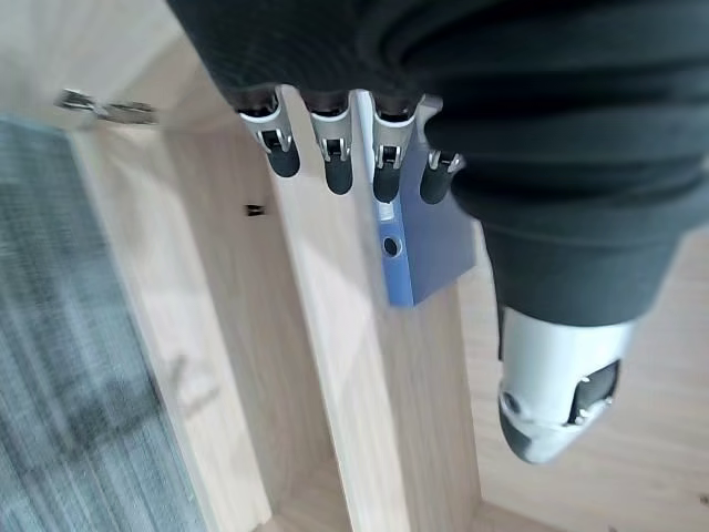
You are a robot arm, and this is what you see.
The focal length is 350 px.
* **the surface at 229,380 distance from viewpoint:** 65.4 cm.
* **the surface at 147,325 vs the surface at 490,489 farther:** The surface at 490,489.
* **the surface at 437,130-the surface at 340,147 closer to camera:** The surface at 437,130.
* **depth of the surface at 473,472:** 65.2 cm.
* **3D dist the surface at 437,130 to the surface at 229,380:** 68.0 cm.
* **the surface at 206,458 depth estimate:** 63.0 cm.
